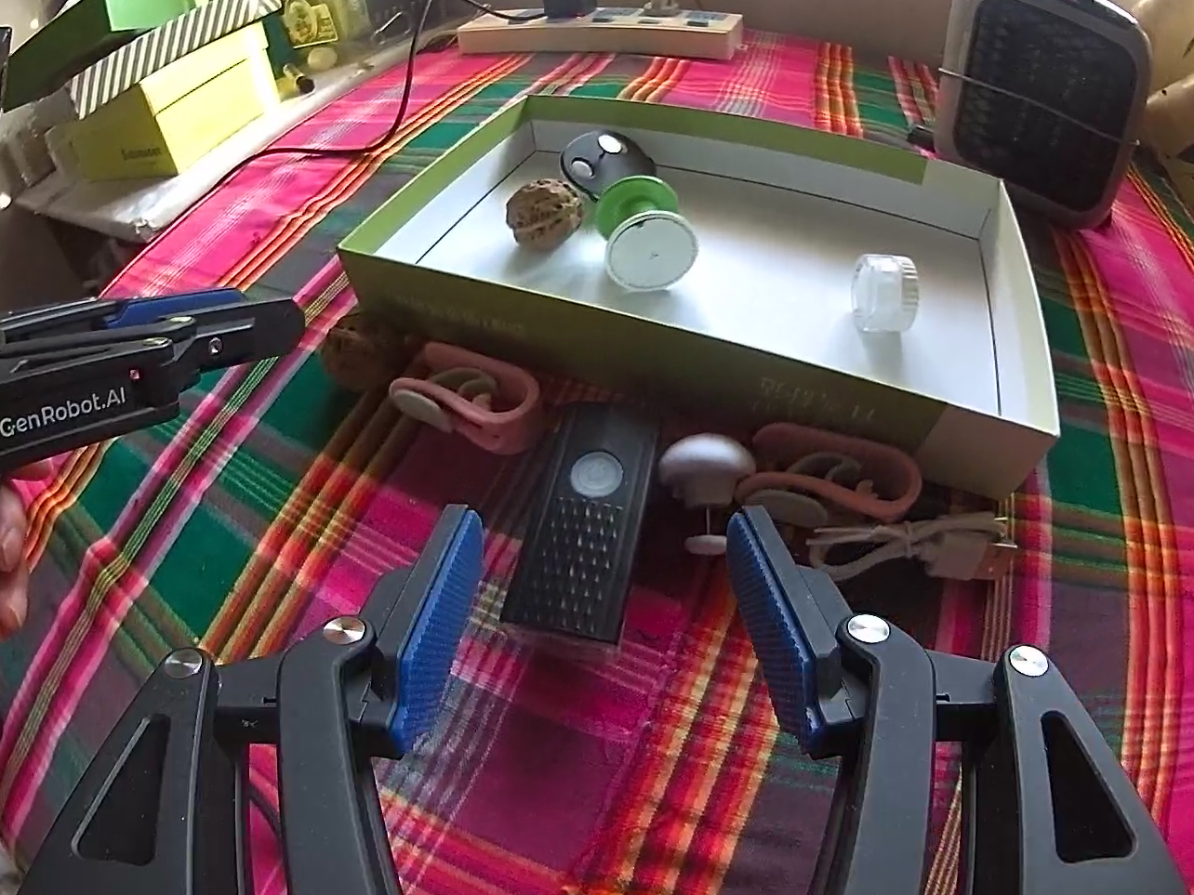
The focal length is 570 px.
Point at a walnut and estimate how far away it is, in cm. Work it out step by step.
Pixel: (545, 212)
Endpoints: (515, 238), (571, 187)
Span in pixels = √((571 − 515)² + (238 − 187)²) = 76 px
Physical span ≈ 3.0 cm
Distance from the camera = focal length × physical span ÷ span in pixels = 570 × 3.0 ÷ 76 = 22.5 cm
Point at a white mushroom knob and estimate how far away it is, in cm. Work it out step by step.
Pixel: (704, 471)
Endpoints: (679, 499), (728, 437)
Span in pixels = √((728 − 679)² + (499 − 437)²) = 79 px
Physical span ≈ 2.0 cm
Distance from the camera = focal length × physical span ÷ span in pixels = 570 × 2.0 ÷ 79 = 14.4 cm
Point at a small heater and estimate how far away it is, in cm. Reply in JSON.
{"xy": [1046, 89], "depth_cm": 19.2}
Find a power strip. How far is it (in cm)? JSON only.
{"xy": [603, 29], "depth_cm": 41.2}
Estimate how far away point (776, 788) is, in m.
0.10
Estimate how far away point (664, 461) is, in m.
0.14
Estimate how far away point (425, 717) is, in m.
0.07
